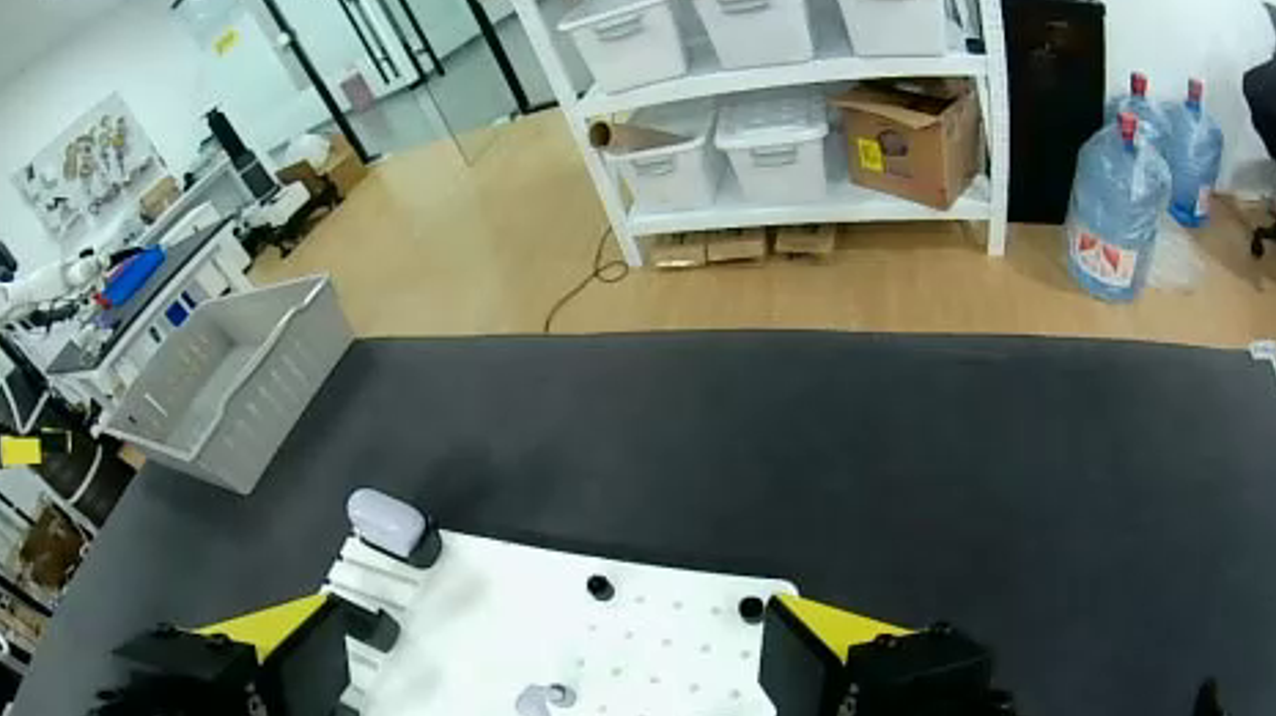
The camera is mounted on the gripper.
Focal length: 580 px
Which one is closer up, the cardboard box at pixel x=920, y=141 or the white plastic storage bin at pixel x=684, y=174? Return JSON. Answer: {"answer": "cardboard box"}
